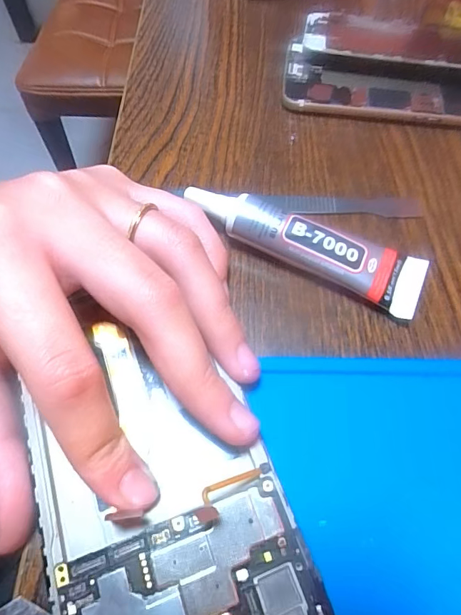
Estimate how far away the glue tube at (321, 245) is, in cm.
17.0
